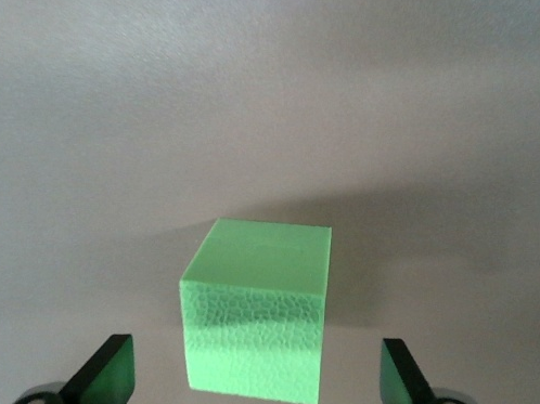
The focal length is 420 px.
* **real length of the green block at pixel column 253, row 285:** 3.2 inches
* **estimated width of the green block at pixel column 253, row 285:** 2.3 inches
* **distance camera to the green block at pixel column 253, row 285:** 6.6 inches
